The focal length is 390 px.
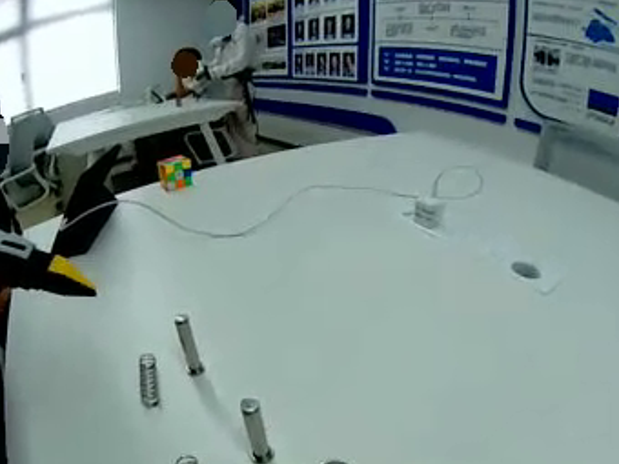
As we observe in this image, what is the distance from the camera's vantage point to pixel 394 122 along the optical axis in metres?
2.783

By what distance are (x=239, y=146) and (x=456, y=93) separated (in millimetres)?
1507

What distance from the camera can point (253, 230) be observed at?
0.552m

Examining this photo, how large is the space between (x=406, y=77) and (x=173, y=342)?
2.623 metres

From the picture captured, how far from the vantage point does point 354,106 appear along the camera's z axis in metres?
3.086

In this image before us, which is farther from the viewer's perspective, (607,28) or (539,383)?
(607,28)

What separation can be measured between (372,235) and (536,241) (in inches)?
10.21

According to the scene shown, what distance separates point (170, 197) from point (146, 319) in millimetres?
384

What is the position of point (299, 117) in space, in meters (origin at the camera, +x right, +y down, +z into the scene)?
(-0.111, -1.176, 3.804)

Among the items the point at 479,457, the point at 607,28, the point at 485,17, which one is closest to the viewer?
the point at 479,457

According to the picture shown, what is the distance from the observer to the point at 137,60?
3779 mm

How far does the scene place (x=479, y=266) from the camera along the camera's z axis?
1.479ft

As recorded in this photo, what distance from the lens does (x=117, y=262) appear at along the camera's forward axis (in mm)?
483

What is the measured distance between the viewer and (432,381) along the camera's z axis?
28.6cm

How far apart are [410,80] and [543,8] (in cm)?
111.9

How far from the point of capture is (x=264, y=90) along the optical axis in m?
4.157

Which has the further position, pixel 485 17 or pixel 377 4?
pixel 377 4

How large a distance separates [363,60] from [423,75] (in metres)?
0.606

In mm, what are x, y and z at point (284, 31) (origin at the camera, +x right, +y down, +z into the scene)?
(-271, -2038, 3506)

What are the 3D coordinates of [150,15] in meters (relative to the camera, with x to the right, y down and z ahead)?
(-1.829, -2.554, 3.642)

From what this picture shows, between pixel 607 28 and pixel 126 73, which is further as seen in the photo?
pixel 126 73

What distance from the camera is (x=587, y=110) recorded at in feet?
5.117

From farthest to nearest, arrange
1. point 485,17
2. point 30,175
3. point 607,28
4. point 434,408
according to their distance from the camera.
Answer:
point 30,175 > point 485,17 > point 607,28 > point 434,408
